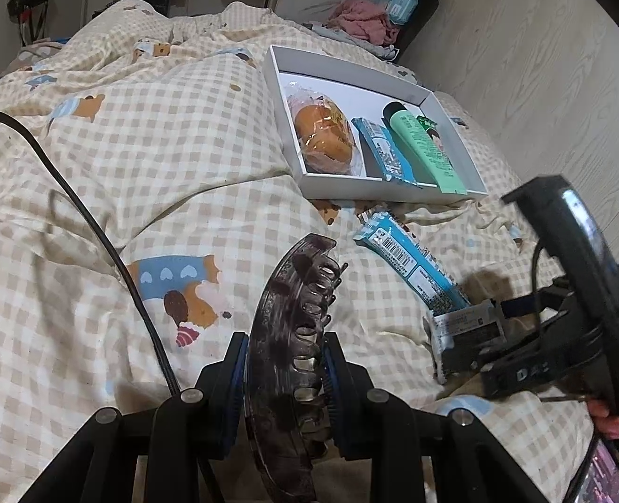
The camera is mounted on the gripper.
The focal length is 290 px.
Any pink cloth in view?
yes
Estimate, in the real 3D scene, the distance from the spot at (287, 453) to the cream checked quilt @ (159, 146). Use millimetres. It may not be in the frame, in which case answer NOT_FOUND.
202 mm
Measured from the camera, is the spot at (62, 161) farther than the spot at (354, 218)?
no
